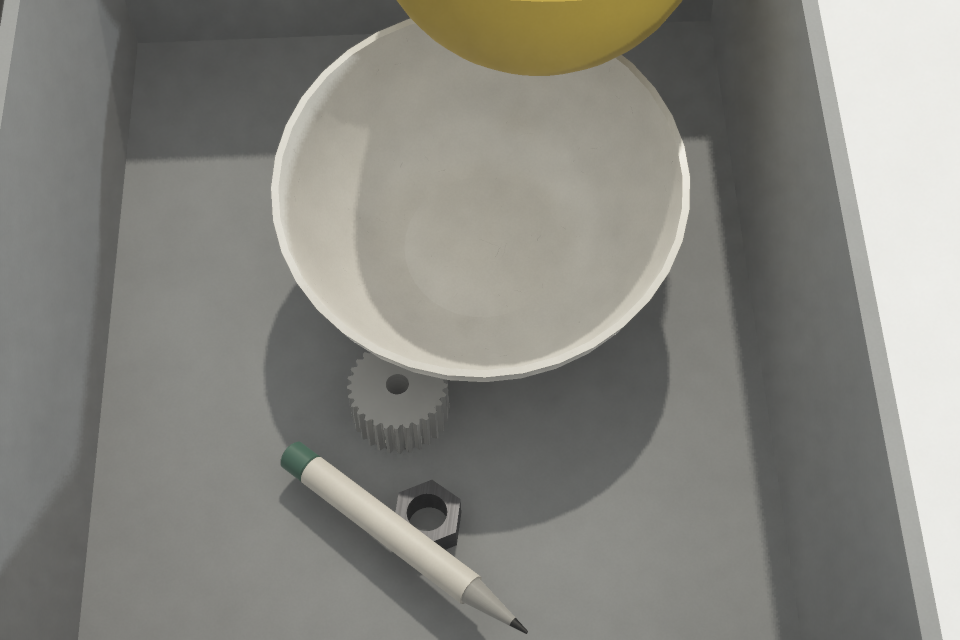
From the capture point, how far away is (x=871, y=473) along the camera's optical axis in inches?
19.74

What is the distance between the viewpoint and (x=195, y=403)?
2.245 feet

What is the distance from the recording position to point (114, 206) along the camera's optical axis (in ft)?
2.38

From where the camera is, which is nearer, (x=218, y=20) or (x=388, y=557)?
(x=388, y=557)

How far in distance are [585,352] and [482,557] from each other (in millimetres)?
97

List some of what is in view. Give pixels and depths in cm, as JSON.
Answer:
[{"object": "marker", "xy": [394, 532], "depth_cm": 62.3}, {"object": "bowl", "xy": [477, 206], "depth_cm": 70.7}]

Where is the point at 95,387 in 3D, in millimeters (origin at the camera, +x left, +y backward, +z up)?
(165, -675, -29)

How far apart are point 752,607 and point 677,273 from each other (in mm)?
161

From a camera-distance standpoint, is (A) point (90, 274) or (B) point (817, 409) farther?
(A) point (90, 274)

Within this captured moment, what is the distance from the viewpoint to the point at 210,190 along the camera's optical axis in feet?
2.44

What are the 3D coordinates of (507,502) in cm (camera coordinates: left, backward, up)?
(-1.1, -65.7, -7.6)

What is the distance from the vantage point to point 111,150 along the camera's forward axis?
0.72 metres

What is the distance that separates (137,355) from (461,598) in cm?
19.2

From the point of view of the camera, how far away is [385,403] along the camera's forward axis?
0.66 meters

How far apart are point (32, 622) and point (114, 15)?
1.005 feet

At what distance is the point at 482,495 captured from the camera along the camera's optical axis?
0.66 m

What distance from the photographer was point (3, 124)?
55.7 centimetres

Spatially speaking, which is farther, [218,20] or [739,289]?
[218,20]
